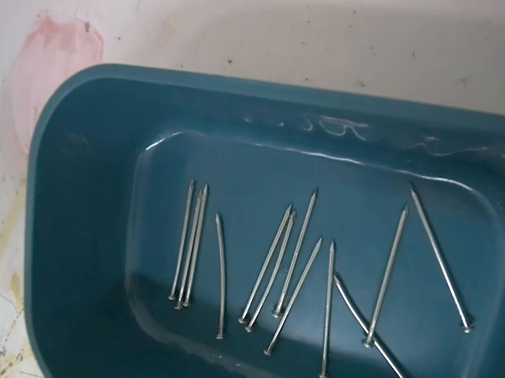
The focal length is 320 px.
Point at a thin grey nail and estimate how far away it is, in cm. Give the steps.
Pixel: (368, 341)
Endpoints: (367, 346), (405, 205)
Size in pixels = sqrt((405 - 367)^2 + (346 - 205)^2) = 146 px
Real size: about 7.4 cm
Depth = focal length * real size / size in pixels = 320 * 7.4 / 146 = 16.2 cm
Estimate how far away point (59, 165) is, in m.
0.166
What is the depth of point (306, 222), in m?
0.183
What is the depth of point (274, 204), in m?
0.189
